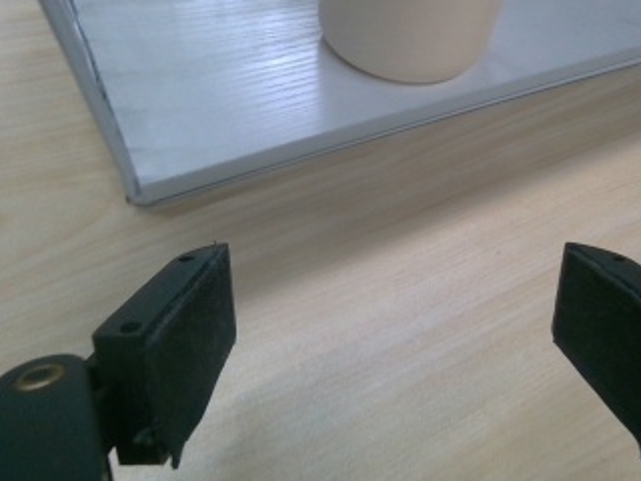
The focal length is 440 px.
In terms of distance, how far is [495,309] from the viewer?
0.511 feet

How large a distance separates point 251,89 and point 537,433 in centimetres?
17.2

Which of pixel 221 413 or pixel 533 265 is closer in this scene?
pixel 221 413

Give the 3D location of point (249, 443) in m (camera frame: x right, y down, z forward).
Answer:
(-0.020, 0.059, 0.127)

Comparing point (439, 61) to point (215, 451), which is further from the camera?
point (439, 61)

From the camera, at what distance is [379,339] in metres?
0.15

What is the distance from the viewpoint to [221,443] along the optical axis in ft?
0.41

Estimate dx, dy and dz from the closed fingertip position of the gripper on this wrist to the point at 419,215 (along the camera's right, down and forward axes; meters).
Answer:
(0.024, -0.018, 0.066)

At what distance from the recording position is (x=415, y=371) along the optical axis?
0.464 feet

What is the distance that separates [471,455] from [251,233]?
10.7cm

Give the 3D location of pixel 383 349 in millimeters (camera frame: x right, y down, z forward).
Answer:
(21, 37, 145)

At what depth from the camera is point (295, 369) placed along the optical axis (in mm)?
140

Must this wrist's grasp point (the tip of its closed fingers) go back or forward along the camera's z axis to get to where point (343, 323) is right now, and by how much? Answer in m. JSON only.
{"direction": "forward", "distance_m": 0.037}

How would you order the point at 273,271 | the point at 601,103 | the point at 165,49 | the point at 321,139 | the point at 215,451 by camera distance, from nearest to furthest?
the point at 215,451
the point at 273,271
the point at 321,139
the point at 165,49
the point at 601,103

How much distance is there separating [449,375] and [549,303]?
0.05 meters

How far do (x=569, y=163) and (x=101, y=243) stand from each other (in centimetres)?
20.8

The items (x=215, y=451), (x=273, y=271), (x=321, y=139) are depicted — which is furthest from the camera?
(x=321, y=139)

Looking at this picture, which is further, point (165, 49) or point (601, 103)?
point (601, 103)

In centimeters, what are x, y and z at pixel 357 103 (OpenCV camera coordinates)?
(1.7, -6.1, 19.2)

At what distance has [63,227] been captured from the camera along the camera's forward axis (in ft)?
0.54

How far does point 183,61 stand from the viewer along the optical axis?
0.657ft

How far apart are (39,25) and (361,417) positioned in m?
0.25

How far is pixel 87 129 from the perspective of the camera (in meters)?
0.19

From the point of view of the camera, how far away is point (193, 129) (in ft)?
0.58

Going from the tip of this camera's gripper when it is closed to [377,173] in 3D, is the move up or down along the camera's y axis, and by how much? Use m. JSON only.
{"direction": "up", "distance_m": 0.037}

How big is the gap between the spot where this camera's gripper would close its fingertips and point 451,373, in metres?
0.05

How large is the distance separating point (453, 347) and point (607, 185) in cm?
12.1
